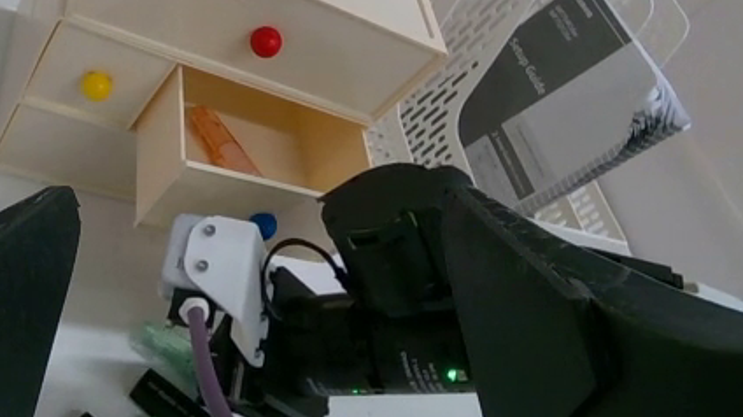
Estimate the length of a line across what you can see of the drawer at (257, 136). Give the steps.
Real span ≈ 16.2 cm
Opposite edges: (137, 151), (358, 124)
Span in pixels = √((358 − 137)² + (151 − 124)²) = 223 px
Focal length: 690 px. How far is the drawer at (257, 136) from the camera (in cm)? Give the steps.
Distance = focal length × real span / span in pixels = 690 × 16.2 / 223 = 50.1 cm
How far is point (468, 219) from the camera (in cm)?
13.0
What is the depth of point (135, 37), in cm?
40.2
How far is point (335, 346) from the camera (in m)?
0.360
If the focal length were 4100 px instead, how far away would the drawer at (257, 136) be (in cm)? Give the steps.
Distance = focal length × real span / span in pixels = 4100 × 16.2 / 223 = 297.8 cm
